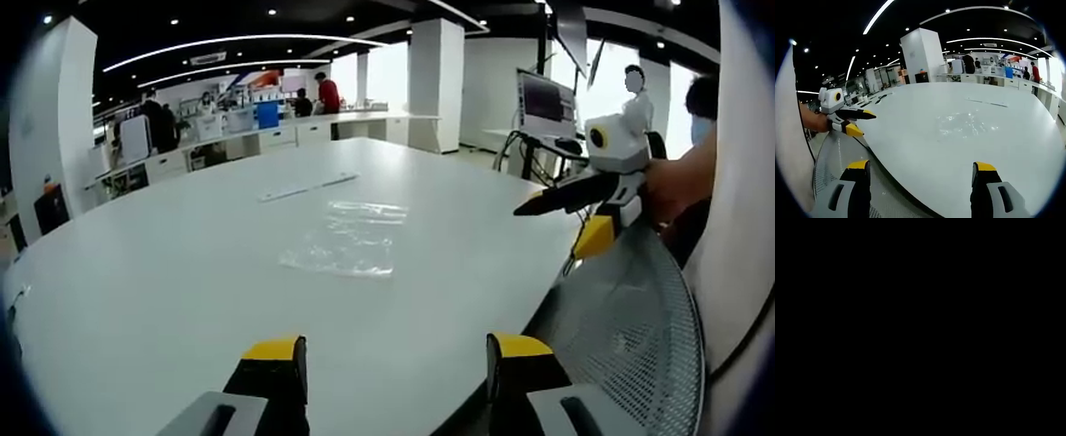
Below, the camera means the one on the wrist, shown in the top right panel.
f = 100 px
For this image, determine the depth of the white pillar near (920, 56). Give it in metres. -> 2.74 meters.
In this picture, how far from the camera is the surface at (847, 96), in metres? -> 4.67 meters.
The zip bag near (966, 123) and the surface at (934, 73): which of them is farther from the lens? -> The surface at (934, 73).
Between the surface at (970, 60) and the surface at (934, 57), which is nearer the lens? -> The surface at (970, 60).
How far apart, point to point, are the zip bag near (966, 123) and the white pillar near (920, 56), in metres? -> 3.13 meters.
distance camera the surface at (965, 173)
Give it in metres. -> 0.18 meters.
